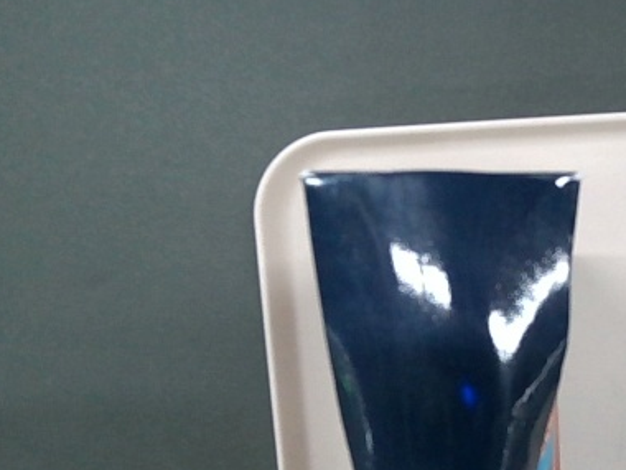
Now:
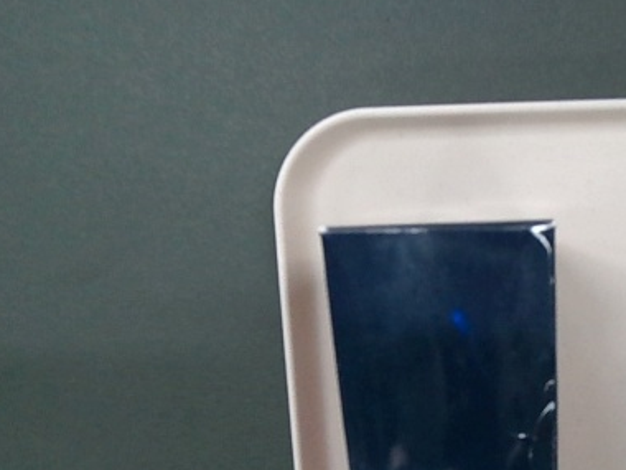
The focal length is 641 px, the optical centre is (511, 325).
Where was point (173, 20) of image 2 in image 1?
[162, 48]
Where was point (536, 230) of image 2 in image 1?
moved
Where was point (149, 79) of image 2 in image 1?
[138, 104]
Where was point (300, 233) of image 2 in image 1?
[281, 251]
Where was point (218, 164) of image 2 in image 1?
[202, 184]
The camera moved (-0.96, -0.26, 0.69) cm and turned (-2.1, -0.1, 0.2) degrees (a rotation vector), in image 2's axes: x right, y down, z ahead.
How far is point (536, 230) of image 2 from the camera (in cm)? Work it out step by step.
Same point in image 1: it moved, so can't triangulate
Depth ≈ 13.9 cm
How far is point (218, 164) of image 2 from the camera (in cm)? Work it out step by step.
Same point in image 1: (202, 184)
Lens distortion: small
Without the rotation = (202, 184) rotated by (2.1, 0.1, -0.2) degrees = (200, 160)
Shift in x = 200 − 218 = -18 px
Pixels from centre = 200 − 511 = -311 px
Depth = (focal length × move right − pixels from centre × move ahead) ÷ shift = (641 × (-0.96) − (-311) × 0.69) ÷ (-18) = (-615.36 − (-214.59)) ÷ (-18) = -400.77 ÷ (-18) = 22.3 cm
